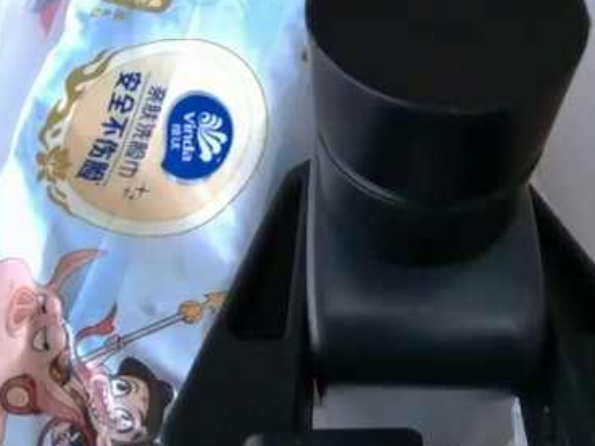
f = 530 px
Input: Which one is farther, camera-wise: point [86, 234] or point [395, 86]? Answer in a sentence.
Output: Between point [395, 86] and point [86, 234], the one that lies farther from the camera is point [86, 234].
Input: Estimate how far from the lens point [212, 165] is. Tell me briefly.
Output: The camera's distance to point [212, 165] comes out to 0.135m.
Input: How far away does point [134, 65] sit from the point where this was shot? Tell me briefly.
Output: Measured from the camera, point [134, 65] is 0.149m away.
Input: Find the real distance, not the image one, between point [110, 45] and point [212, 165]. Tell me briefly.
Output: Measured point to point, point [110, 45] and point [212, 165] are 0.049m apart.
